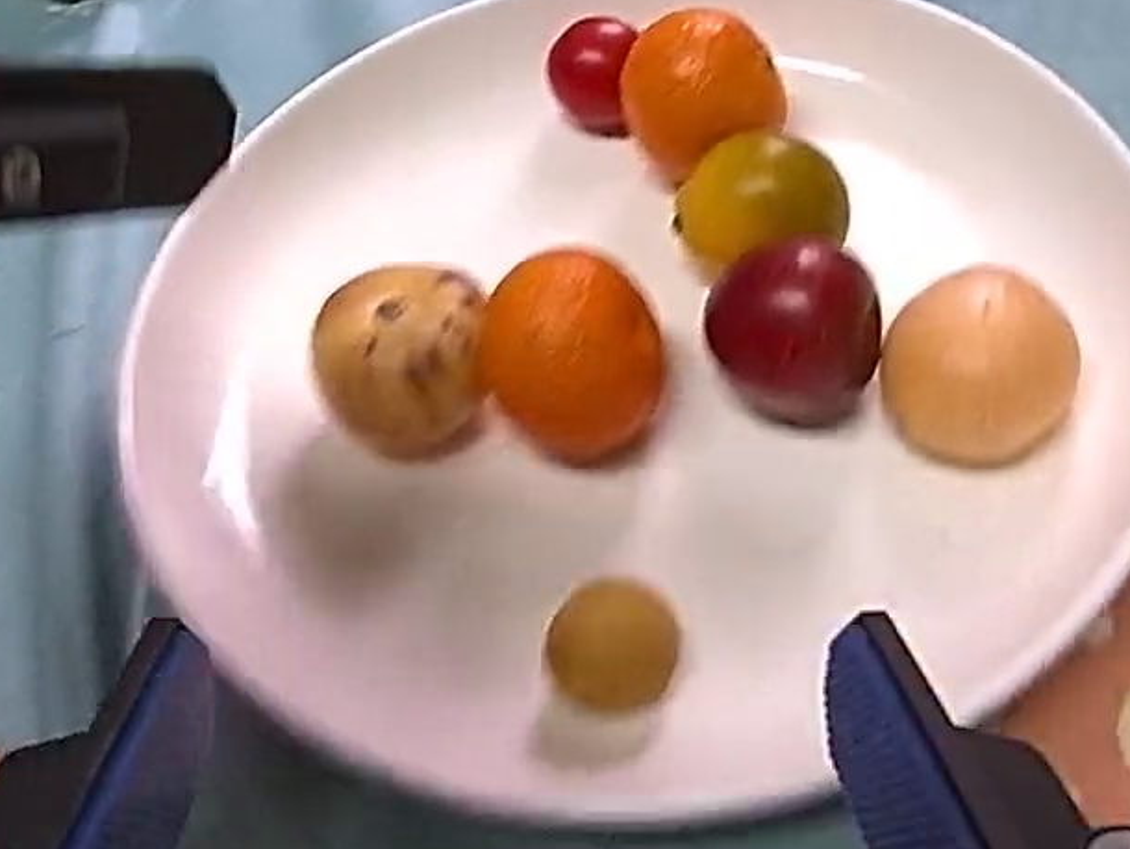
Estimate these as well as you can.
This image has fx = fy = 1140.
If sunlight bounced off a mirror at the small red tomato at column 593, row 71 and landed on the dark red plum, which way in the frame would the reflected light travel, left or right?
right
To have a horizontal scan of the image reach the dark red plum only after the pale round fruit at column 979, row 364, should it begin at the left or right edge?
right
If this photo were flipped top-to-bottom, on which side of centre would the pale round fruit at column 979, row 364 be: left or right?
right
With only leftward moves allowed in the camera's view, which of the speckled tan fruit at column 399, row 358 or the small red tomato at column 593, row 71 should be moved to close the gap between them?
the small red tomato
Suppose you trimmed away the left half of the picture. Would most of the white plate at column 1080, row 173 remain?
yes
